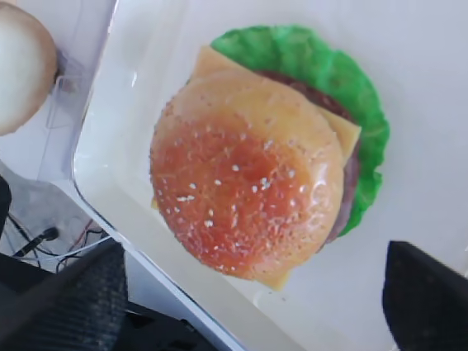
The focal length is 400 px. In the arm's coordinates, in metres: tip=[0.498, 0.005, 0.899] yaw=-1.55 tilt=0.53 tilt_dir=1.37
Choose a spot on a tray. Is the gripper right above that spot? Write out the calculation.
Tray: at (439, 62)
Going straight down, the gripper lands at: (308, 224)
Gap right in the image ≈ 0.032 m
Gap up in the image ≈ 0.063 m
Image right, in the arm's axes = (cos(yaw), sin(yaw)) = (cos(-1.55), sin(-1.55)) = (0.021, -1.000)
Image up, in the arm's axes = (-sin(yaw), cos(yaw)) = (1.000, 0.021)
Move = gap right × image right + gap up × image up = 0.032 × (0.021, -1.000) + 0.063 × (1.000, 0.021) = (0.064, -0.031) m
New position = tip + move = (0.498, 0.005) + (0.064, -0.031) = (0.562, -0.026) m
Length of the move = √(0.064² + (-0.031)²) = 0.071 m
Lined up (within 0.02 m)? 0.071 ≥ 0.02, so no
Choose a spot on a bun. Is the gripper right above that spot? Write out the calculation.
Bun: at (23, 53)
Going straight down, the gripper lands at: (308, 224)
Gap right in the image ≈ -0.221 m
Gap up in the image ≈ 0.069 m
Image right, in the arm's axes = (cos(yaw), sin(yaw)) = (cos(-1.55), sin(-1.55)) = (0.021, -1.000)
Image up, in the arm's axes = (-sin(yaw), cos(yaw)) = (1.000, 0.021)
Move = gap right × image right + gap up × image up = -0.221 × (0.021, -1.000) + 0.069 × (1.000, 0.021) = (0.064, 0.222) m
New position = tip + move = (0.498, 0.005) + (0.064, 0.222) = (0.562, 0.227) m
Length of the move = √(0.064² + 0.222²) = 0.231 m
Lined up (within 0.02 m)? 0.231 ≥ 0.02, so no
